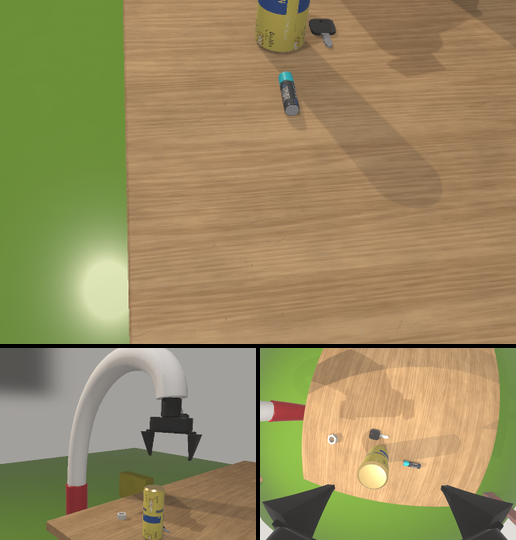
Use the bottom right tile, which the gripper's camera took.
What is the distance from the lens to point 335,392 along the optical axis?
272mm

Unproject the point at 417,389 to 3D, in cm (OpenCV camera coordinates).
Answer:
(8.1, -14.9, 27.2)

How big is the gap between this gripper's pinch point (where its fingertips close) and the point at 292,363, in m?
1.859

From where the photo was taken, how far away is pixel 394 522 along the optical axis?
1.217 m

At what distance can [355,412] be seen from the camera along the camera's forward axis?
0.930 ft

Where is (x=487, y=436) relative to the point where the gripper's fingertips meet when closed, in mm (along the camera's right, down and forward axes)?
(368, -70, 201)

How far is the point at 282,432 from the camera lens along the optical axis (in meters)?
0.991

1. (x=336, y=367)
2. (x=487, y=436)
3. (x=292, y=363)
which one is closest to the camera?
(x=336, y=367)

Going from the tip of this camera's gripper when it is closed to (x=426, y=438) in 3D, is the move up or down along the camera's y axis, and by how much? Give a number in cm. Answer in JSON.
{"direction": "up", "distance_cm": 5.8}

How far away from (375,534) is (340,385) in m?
1.814

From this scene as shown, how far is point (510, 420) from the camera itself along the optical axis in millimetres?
956

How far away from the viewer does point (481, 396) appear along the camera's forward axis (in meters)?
0.269

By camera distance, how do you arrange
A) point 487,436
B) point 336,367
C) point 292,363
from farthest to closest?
point 292,363 > point 487,436 > point 336,367

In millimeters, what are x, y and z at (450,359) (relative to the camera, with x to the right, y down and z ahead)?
(202, -275, 248)

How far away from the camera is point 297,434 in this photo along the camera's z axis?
99.9cm

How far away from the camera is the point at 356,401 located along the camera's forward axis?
278 mm

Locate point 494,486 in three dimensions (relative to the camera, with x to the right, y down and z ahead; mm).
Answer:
(1775, 714, 1161)

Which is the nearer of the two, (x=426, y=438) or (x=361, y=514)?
(x=426, y=438)

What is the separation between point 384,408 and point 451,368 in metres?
0.255

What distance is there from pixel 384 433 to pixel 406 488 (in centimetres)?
18.4

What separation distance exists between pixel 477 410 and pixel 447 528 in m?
1.930

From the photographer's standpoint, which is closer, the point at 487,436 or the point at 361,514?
the point at 487,436

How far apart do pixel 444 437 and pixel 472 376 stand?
251 millimetres

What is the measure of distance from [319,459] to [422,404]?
35.1 cm

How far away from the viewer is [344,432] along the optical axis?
0.293m

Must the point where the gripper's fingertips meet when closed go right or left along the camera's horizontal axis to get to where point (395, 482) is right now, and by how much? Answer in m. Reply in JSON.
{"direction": "right", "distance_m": 0.022}
